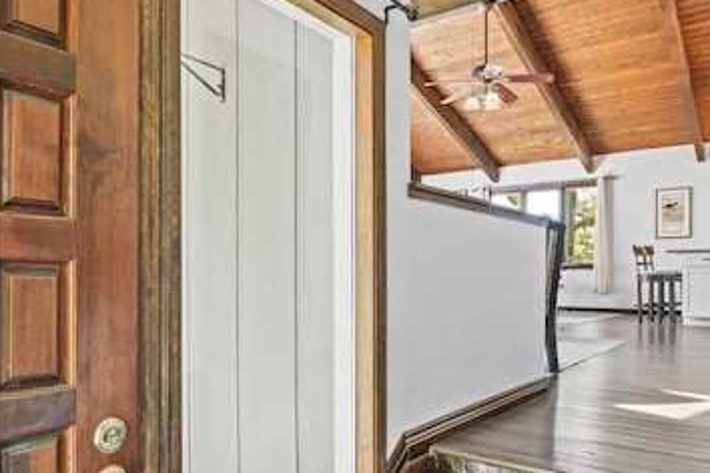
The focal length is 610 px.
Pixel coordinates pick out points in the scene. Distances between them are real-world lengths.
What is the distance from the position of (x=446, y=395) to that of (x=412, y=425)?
0.31 m

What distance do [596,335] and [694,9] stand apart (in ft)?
12.8

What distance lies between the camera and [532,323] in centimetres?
336

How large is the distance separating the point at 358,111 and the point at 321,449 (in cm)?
124

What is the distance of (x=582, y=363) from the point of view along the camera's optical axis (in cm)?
456

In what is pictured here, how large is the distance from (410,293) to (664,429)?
129 centimetres

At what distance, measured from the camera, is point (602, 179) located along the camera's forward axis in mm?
10147

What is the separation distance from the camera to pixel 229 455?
7.82ft

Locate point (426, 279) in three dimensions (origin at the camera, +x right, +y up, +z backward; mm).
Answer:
(272, -174, -2415)

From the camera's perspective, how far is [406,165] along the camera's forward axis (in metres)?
2.33

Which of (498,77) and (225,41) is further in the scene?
(498,77)

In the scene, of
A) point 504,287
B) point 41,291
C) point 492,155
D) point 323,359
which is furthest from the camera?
point 492,155

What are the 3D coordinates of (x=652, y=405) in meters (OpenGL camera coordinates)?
(1.47, -0.85, -3.12)

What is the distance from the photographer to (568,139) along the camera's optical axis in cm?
968

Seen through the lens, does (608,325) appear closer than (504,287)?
No

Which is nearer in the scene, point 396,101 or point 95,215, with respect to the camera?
point 95,215

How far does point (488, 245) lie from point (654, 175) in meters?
8.12

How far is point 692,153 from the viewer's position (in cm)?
962

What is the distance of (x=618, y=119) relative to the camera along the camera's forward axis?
9.41 m

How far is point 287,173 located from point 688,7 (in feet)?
22.1

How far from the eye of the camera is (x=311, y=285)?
7.51 ft

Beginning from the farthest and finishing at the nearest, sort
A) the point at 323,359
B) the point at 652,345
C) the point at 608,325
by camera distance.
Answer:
the point at 608,325 > the point at 652,345 > the point at 323,359

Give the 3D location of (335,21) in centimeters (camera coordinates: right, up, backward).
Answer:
(-7, 71, -206)
